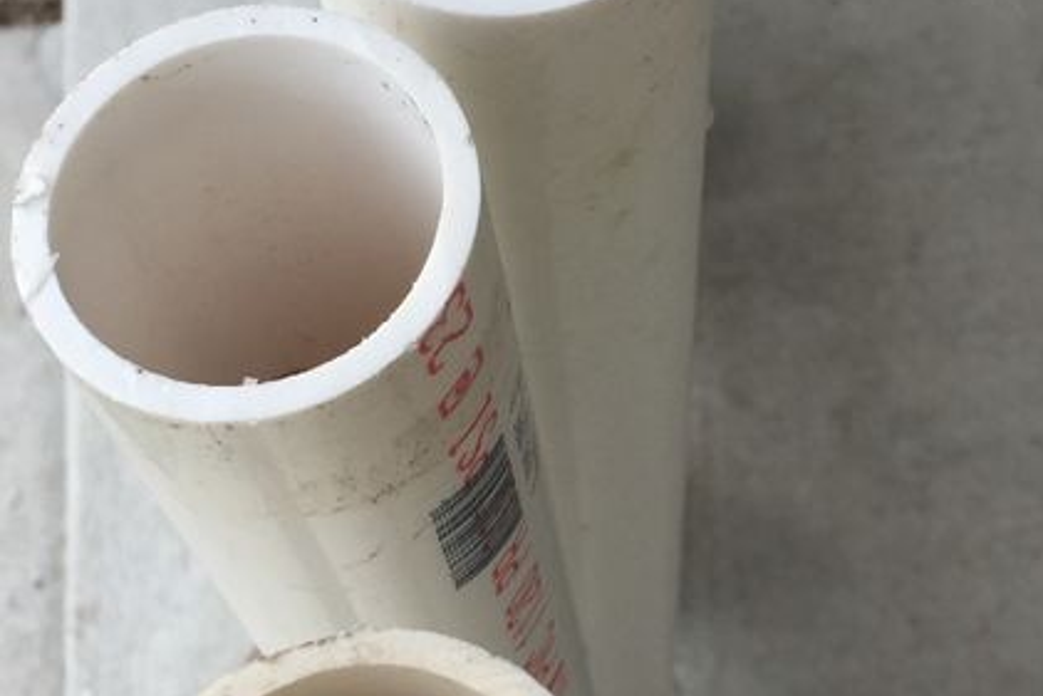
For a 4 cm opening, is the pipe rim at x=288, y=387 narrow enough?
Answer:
no
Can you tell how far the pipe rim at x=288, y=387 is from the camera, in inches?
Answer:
The distance from the camera to the pipe rim at x=288, y=387 is 12 in.
